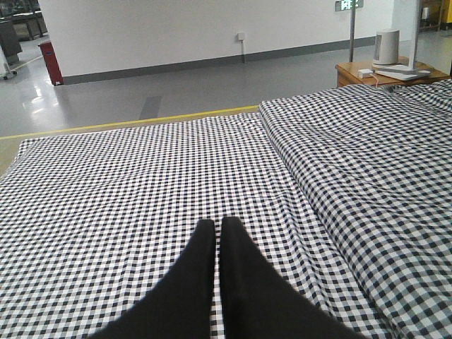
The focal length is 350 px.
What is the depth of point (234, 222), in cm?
11.2
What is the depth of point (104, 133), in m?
1.500
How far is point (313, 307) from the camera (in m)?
0.071
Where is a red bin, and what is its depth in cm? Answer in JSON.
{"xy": [58, 80], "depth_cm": 448.1}
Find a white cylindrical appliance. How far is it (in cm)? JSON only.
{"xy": [386, 39], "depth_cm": 178.6}
